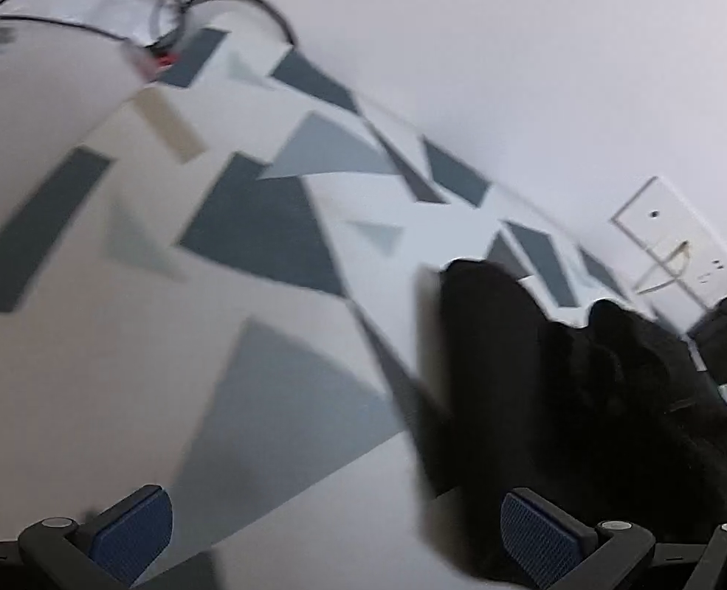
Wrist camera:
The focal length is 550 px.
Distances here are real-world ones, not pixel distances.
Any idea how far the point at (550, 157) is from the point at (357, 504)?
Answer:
54.3 centimetres
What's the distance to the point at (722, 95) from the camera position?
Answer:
56.5 centimetres
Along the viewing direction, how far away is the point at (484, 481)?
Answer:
26.6 centimetres
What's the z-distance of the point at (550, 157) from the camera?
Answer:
64.8 centimetres
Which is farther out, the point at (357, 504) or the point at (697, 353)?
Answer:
the point at (697, 353)
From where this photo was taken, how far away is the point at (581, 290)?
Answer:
60.5 centimetres
